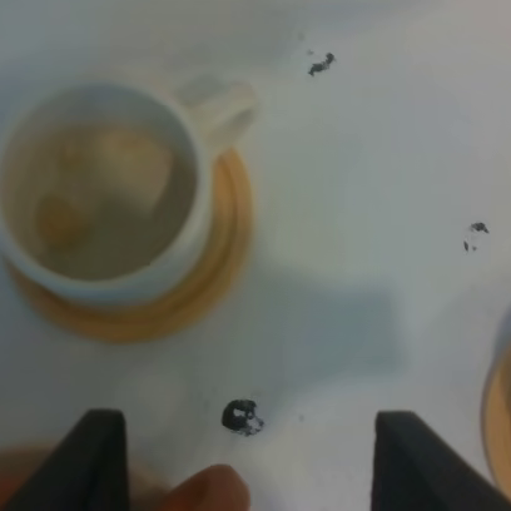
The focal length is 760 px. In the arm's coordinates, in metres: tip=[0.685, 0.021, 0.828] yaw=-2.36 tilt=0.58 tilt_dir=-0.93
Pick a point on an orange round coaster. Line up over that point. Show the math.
Orange round coaster: at (224, 233)
Spot straight below the gripper: (219, 410)
Error right in the image ≈ 0.001 m
Error up in the image ≈ 0.050 m
Image right, in the arm's axes = (cos(yaw), sin(yaw)) = (cos(-2.36), sin(-2.36)) = (-0.710, -0.704)
Image up, in the arm's axes = (-sin(yaw), cos(yaw)) = (0.704, -0.710)
Move = error right × image right + error up × image up = 0.001 × (-0.710, -0.704) + 0.050 × (0.704, -0.710) = (0.034, -0.036) m
Goal = tip + move = (0.685, 0.021) + (0.034, -0.036) = (0.719, -0.015) m
Distance to move = √(0.034² + (-0.036)²) = 0.050 m
Lined up before the move (within 0.02 m)? 0.050 ≥ 0.02, so no
